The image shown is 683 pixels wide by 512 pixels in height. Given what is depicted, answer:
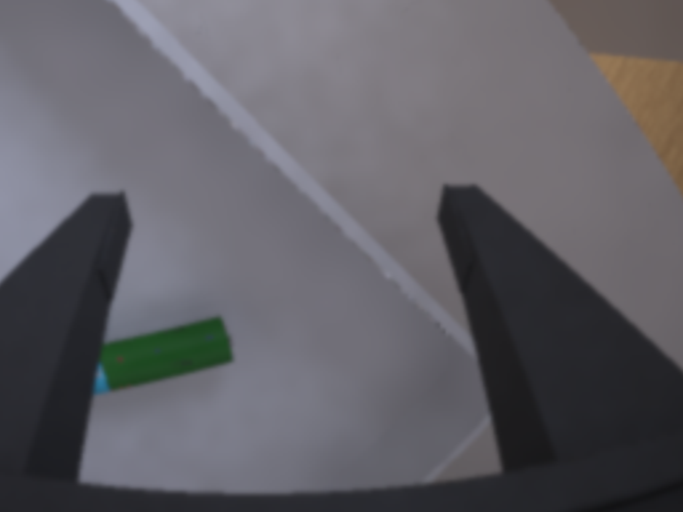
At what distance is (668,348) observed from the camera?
36.3 centimetres

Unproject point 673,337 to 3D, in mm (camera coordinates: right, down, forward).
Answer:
(230, 68, 361)

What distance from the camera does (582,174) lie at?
269 millimetres

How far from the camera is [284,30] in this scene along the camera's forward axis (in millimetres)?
189

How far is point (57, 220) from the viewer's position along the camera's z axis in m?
0.181

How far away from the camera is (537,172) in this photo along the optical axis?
10.07 inches

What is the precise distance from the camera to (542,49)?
9.22 inches

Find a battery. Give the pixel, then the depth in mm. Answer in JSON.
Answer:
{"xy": [164, 356], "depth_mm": 196}

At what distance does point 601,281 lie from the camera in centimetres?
30.3

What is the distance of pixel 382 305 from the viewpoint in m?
0.244
